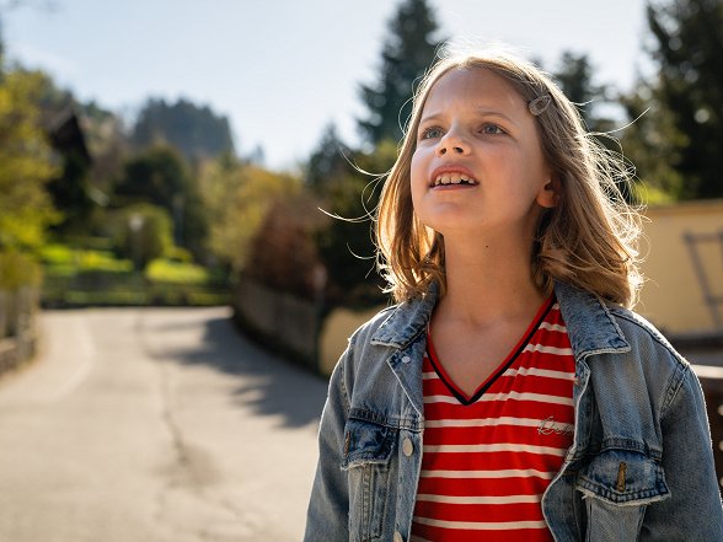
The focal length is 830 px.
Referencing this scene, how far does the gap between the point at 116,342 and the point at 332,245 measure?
759 cm

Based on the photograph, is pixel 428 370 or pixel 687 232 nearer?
pixel 428 370

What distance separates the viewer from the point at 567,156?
76.9 inches

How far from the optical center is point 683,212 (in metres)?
13.4

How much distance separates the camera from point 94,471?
763cm

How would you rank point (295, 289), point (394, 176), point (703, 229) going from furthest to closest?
point (295, 289) > point (703, 229) > point (394, 176)

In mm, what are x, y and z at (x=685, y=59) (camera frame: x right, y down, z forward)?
(8739, -5705, 22236)

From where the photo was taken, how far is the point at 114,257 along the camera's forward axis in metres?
51.9

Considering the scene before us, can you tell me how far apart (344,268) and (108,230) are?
41818 millimetres

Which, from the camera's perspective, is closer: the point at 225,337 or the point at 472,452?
the point at 472,452

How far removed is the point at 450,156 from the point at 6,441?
8.39 m

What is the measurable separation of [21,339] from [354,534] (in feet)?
51.2

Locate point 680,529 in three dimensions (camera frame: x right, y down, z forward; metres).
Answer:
(0.64, 0.52, 1.66)

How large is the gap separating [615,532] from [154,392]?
40.2 feet

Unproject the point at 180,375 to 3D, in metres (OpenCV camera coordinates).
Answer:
(-3.38, 1.95, 15.56)

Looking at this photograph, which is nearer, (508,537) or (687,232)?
(508,537)

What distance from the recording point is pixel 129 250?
50.3 metres

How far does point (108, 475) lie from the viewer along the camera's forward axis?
7512mm

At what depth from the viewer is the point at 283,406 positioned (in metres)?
12.1

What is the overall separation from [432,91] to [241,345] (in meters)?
20.4

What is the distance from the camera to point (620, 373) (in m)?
1.71

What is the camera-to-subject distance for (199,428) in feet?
33.3

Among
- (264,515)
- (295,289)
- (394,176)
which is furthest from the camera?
(295,289)
